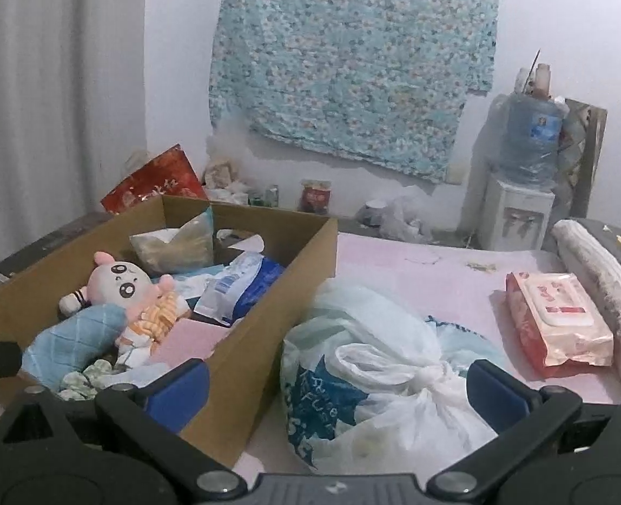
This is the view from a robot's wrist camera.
<question>how far is it the surface at [527, 10] to the surface at [556, 97]
(Unit: m) Format: JSON</question>
<answer>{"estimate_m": 0.44}</answer>
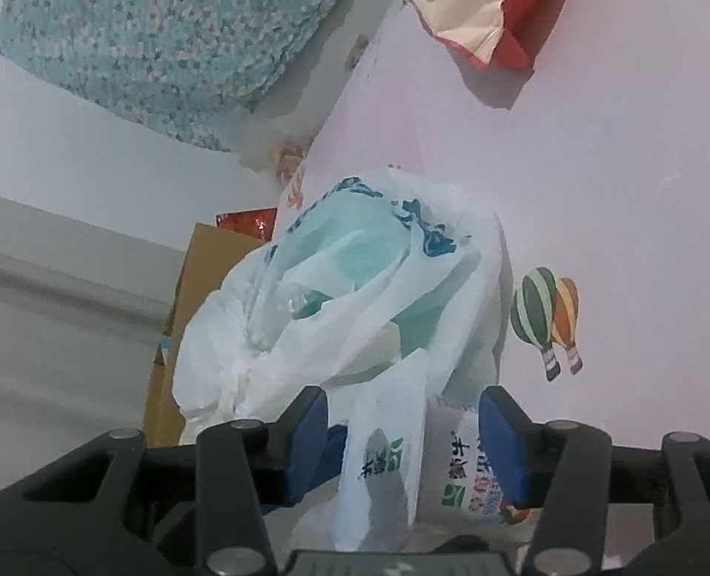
<question>how far is it the surface at [576, 272] to the surface at [498, 336]
(Unit: m) Format: JSON</question>
<answer>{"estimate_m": 0.05}</answer>
